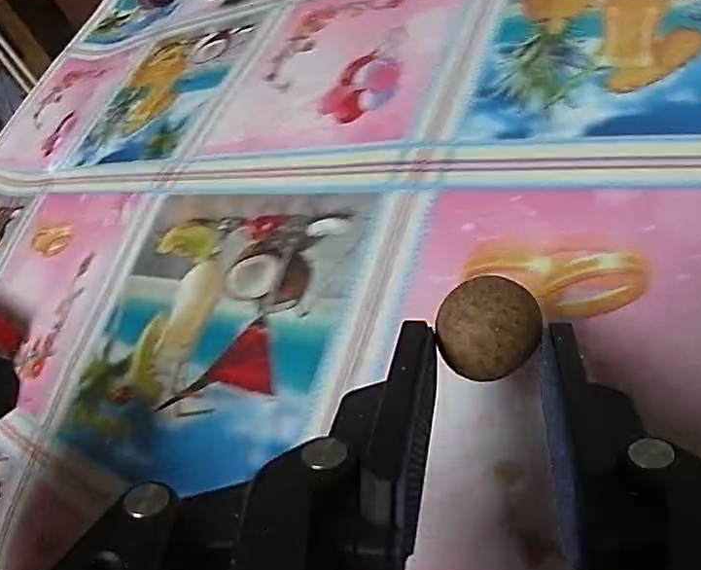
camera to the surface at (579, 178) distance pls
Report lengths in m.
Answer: 0.168 m
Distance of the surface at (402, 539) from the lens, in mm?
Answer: 77 mm
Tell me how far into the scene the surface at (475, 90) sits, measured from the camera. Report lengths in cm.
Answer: 21.0 cm
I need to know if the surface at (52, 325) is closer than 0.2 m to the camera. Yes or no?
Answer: no
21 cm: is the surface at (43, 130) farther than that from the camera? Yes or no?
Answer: yes
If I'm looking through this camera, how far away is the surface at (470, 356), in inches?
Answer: 4.6 in
